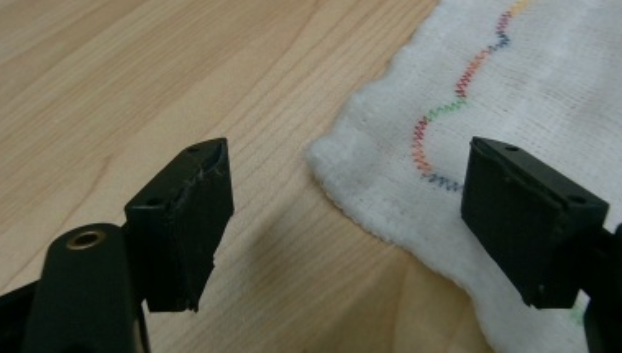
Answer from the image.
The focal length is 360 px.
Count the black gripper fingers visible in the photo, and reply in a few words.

Two gripper fingers

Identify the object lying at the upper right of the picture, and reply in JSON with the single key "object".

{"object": "white cloth with multicolored stitching"}

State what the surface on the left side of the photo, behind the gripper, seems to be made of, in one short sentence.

The surface seems to be made of light-colored wood.

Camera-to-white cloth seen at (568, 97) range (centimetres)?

12.9 cm

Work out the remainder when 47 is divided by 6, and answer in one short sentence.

The remainder is 5.

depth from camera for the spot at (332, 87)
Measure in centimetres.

13.8 cm

